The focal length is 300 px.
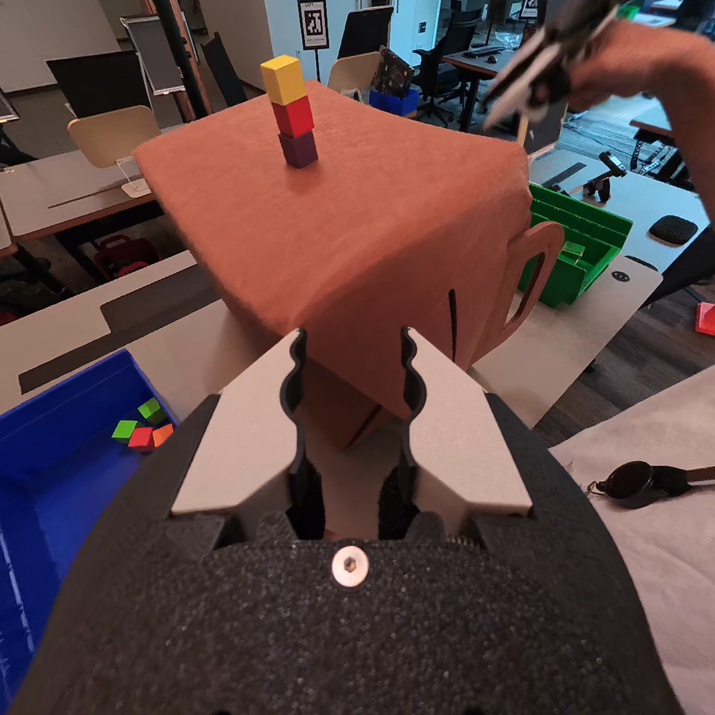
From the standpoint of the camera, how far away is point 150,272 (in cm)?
65.1

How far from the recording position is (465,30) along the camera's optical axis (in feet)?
9.923

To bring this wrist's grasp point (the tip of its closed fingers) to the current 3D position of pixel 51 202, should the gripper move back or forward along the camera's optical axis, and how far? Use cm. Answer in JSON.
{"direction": "forward", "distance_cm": 126.0}

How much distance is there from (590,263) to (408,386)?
76.6cm

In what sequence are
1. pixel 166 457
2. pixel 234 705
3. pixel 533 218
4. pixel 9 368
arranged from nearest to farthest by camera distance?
pixel 234 705
pixel 166 457
pixel 9 368
pixel 533 218

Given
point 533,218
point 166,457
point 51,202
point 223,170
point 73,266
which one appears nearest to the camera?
point 166,457

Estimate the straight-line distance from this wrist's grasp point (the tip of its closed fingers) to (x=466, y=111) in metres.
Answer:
3.903

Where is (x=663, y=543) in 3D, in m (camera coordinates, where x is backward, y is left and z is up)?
(-0.192, -0.196, -0.120)

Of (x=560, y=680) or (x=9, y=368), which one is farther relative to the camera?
(x=9, y=368)

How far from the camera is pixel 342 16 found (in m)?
4.109

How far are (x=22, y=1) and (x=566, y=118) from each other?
290.80 inches

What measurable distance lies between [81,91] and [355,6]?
4925 millimetres

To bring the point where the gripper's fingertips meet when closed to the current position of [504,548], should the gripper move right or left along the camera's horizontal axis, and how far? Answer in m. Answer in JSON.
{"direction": "right", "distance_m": 0.027}

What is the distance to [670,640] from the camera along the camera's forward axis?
170 mm

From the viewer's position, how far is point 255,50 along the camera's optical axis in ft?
13.354

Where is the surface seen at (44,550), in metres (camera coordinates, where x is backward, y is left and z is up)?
(-0.353, 0.368, -0.228)

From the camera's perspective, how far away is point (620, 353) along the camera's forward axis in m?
1.798

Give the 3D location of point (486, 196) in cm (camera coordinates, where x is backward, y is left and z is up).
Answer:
(-23.6, -10.1, 12.6)

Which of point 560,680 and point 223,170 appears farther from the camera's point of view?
point 223,170

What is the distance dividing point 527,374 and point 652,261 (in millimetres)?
1032

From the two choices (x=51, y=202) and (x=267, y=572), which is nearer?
(x=267, y=572)

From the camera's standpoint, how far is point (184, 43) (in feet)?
3.418

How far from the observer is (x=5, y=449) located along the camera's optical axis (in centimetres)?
36.8

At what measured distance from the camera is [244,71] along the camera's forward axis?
444.6 cm

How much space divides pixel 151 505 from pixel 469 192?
265 mm

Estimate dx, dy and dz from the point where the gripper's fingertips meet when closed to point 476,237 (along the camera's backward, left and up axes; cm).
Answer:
(-9.0, -9.6, 8.2)

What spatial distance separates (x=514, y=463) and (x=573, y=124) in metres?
5.532
